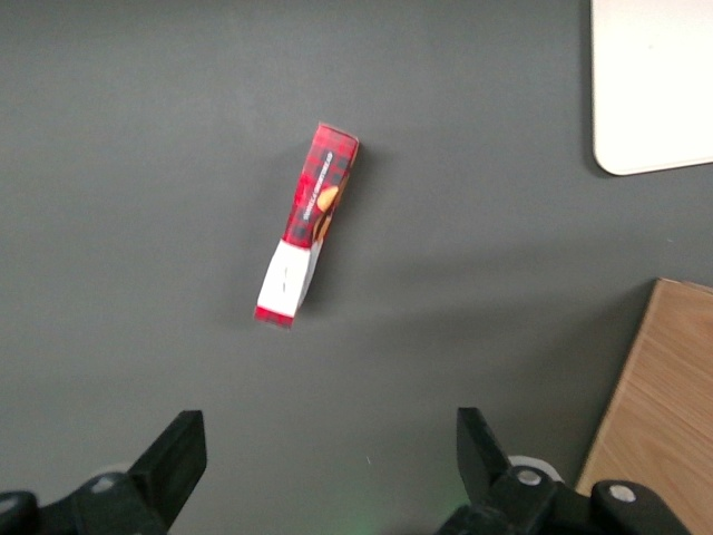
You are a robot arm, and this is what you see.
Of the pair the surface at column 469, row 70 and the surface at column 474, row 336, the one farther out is the surface at column 474, row 336.
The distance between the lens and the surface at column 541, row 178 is 52 centimetres.
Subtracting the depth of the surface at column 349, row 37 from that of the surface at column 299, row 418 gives 12 centimetres.
